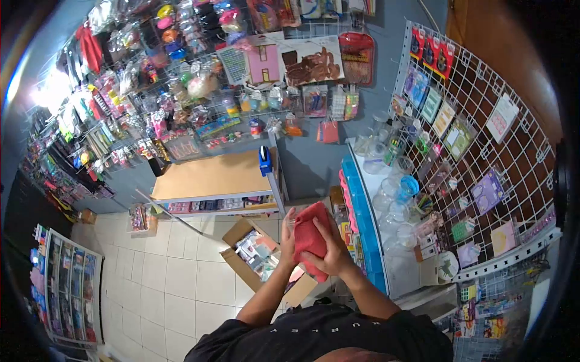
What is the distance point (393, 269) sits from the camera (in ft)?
2.05

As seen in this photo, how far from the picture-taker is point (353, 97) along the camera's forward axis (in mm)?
778

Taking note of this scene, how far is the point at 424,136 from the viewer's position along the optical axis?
621 millimetres

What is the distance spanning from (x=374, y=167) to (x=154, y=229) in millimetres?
2113

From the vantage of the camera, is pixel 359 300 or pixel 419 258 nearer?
pixel 359 300

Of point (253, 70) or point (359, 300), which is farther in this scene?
point (253, 70)

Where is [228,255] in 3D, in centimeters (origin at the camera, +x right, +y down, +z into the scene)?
(-28.9, 37.2, 89.7)

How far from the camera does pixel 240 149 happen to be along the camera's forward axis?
1.09 metres

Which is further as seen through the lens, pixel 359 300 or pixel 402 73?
pixel 402 73

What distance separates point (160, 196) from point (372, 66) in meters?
1.42

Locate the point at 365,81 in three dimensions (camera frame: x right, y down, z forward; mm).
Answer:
(377, -478, 710)

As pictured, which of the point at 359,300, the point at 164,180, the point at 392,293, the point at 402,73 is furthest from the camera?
the point at 164,180

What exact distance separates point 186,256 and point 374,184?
5.559 feet

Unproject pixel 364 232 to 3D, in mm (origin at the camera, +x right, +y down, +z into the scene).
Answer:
(412, 248, 870)

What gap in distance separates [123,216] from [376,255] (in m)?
2.58

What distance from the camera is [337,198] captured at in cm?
142.7

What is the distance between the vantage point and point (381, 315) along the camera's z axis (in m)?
0.32

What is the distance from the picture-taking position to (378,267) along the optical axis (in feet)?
2.37

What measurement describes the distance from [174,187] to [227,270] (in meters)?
0.85

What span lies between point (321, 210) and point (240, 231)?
68.6 centimetres

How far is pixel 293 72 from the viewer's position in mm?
675

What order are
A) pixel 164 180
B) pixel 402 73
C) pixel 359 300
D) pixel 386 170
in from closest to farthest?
pixel 359 300, pixel 402 73, pixel 386 170, pixel 164 180

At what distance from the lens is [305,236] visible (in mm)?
410
